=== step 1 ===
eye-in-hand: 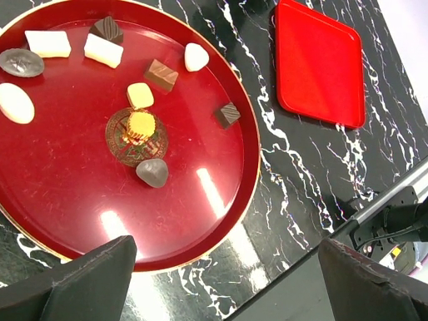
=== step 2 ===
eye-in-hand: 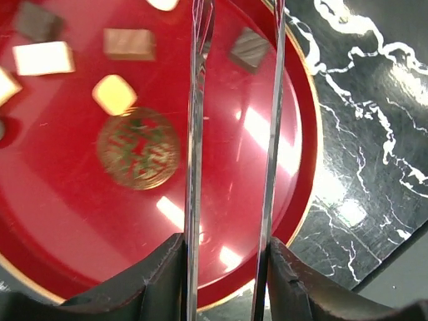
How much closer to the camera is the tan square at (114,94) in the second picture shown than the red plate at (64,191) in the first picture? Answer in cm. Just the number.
6.4

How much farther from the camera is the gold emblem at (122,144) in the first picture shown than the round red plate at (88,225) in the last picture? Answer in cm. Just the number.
6.1

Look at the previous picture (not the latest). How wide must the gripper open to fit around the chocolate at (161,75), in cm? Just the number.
3.2

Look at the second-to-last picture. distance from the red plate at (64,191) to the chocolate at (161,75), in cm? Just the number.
17.0

